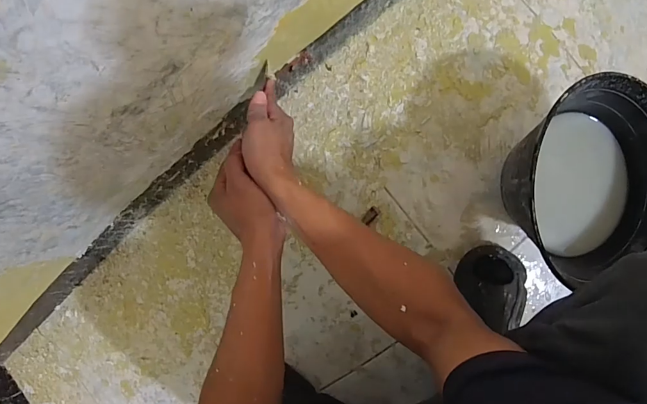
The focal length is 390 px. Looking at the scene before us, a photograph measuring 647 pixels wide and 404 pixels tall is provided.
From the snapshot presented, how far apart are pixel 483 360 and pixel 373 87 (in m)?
0.440

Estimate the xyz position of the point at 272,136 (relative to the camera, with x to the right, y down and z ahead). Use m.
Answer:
(-0.055, -0.072, 0.421)

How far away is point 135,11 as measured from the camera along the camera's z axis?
0.232 metres

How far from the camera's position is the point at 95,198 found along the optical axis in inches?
17.76

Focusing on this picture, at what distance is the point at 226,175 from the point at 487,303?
40.5 cm

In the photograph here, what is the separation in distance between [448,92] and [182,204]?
0.471 meters

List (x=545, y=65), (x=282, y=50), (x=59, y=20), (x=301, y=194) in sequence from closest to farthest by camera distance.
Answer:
(x=59, y=20)
(x=301, y=194)
(x=282, y=50)
(x=545, y=65)

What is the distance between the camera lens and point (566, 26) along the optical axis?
527mm

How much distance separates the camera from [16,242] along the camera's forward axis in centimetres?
37.4

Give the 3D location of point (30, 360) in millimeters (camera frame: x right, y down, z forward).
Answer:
(-730, 431, 741)

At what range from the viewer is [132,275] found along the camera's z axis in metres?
0.663

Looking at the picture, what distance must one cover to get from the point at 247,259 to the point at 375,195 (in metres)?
0.255

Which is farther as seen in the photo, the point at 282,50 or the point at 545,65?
the point at 545,65

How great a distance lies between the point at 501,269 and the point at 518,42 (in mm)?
355

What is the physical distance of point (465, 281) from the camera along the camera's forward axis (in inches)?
21.68

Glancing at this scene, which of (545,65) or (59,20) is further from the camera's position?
(545,65)

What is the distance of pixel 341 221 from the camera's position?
39.9 cm

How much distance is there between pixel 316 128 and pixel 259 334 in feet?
1.097

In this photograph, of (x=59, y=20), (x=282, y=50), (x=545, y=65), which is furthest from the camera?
(x=545, y=65)

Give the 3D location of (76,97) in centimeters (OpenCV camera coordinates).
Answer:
(-19.7, -8.3, 26.2)

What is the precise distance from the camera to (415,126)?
58.1cm

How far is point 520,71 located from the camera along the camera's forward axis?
0.550 m
